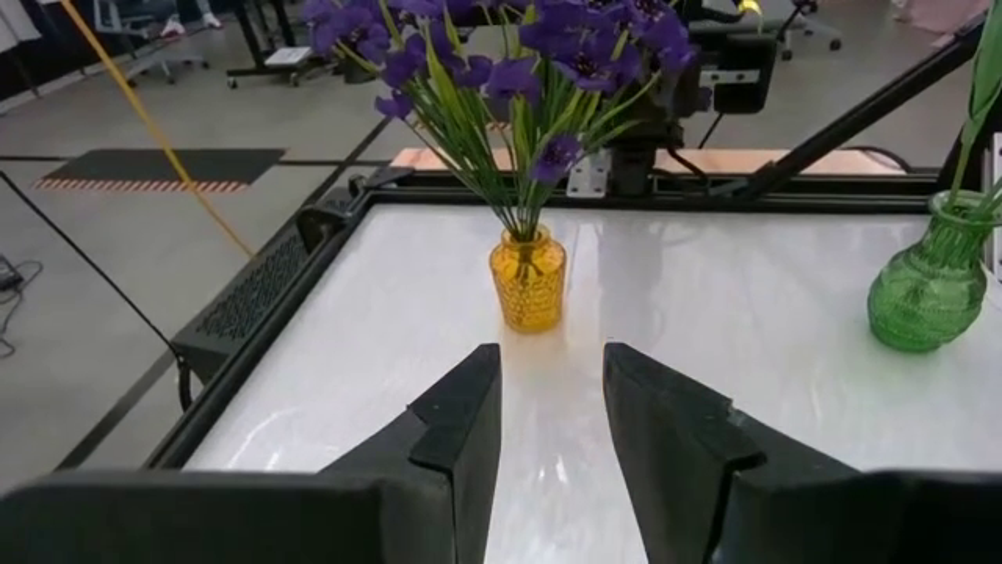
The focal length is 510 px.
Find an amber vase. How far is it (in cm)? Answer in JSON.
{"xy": [528, 282], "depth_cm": 46.2}
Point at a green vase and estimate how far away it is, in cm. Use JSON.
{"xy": [927, 290], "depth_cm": 40.4}
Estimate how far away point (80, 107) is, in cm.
424.7
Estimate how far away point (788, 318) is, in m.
0.49
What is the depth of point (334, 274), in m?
0.62
